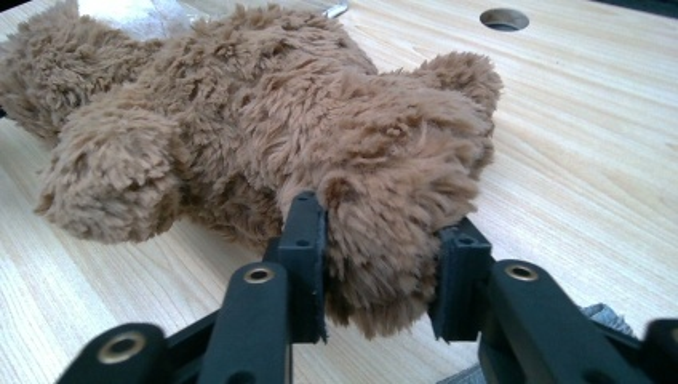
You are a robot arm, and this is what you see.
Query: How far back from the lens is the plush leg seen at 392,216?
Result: From where the picture was taken, the plush leg seen at 392,216 is about 8.3 cm away.
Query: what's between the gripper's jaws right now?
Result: part of a brown plush toy
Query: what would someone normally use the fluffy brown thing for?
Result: cuddling or playing with
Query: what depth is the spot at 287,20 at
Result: The estimated depth of the spot at 287,20 from the camera is 16.5 cm.
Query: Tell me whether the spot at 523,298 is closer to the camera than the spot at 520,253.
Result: yes
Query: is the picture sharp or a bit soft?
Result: it's a bit soft and grainy, with the closest gripper parts looking blurry.
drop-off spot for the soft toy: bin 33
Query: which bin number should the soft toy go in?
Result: bin 33
